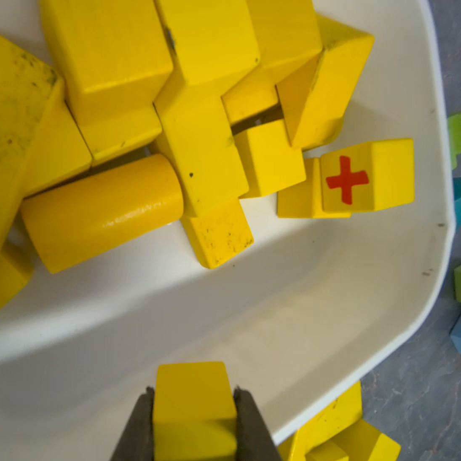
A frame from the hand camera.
Q1. Splitting the image down the middle and listing items per half, on which half's list, left or right, does the white tub at (4, 430) not appear?
A1. Right.

Q2. If this photo were rotated 90 degrees counterclockwise, would the long yellow block at (90, 215) end up nearer the bottom or top?
A2. Bottom.

Q3. If the long yellow block at (90, 215) must end up exactly halfway across the photo, which way does it travel, right or left?
A3. Right.

